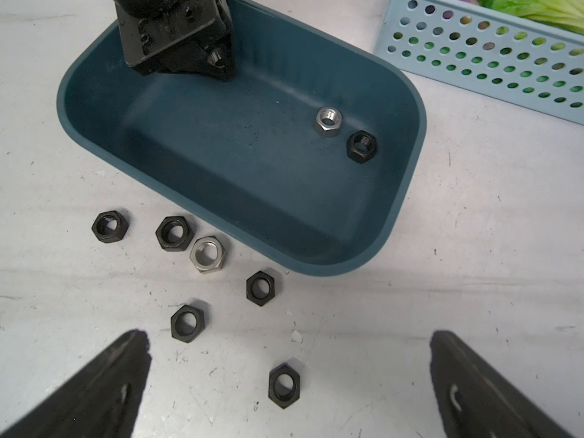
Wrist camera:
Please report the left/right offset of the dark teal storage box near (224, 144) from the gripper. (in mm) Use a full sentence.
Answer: The left-right offset of the dark teal storage box near (224, 144) with respect to the end effector is 62mm to the left.
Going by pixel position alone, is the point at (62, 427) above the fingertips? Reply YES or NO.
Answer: NO.
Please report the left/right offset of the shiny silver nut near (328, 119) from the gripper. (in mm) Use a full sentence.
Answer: The left-right offset of the shiny silver nut near (328, 119) with respect to the end effector is 34mm to the right.
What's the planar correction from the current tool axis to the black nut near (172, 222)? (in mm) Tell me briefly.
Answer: The gripper should go 93mm to the left and 40mm down.
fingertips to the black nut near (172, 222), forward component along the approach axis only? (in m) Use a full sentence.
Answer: The approach-axis offset between the TCP and the black nut near (172, 222) is 0.126m.
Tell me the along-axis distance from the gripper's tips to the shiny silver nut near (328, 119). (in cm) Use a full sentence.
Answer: The remaining forward travel before the fingers are even with the shiny silver nut near (328, 119) is 21.2cm.
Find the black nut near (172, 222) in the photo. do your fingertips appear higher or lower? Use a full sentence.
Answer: The fingertips are lower in the photo.
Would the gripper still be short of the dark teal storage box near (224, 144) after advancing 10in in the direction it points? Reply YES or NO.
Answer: NO
